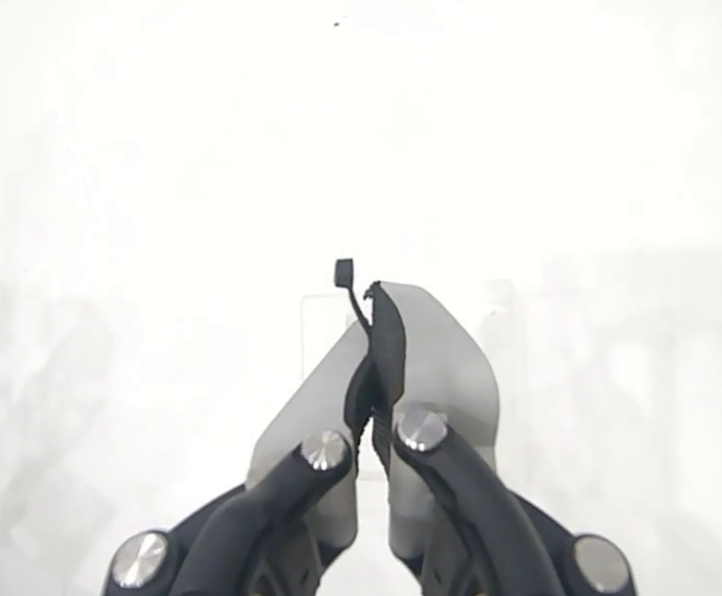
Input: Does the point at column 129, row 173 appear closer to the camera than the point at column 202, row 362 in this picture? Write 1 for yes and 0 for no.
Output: 0
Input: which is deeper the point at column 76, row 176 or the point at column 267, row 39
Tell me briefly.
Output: The point at column 76, row 176 lies farther out.
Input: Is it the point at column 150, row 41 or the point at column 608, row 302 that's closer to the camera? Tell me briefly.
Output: Pretty sure it's the point at column 608, row 302.
